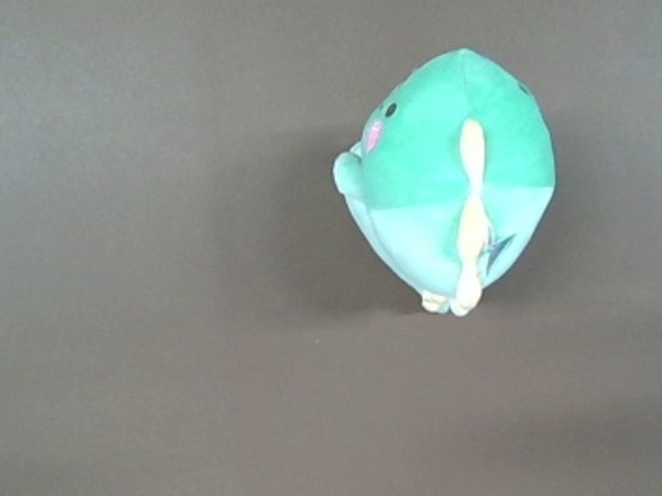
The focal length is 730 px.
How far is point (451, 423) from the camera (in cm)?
57.4
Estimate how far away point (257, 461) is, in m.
0.58
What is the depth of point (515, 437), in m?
0.58
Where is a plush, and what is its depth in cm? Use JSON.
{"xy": [444, 180], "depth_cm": 35.5}
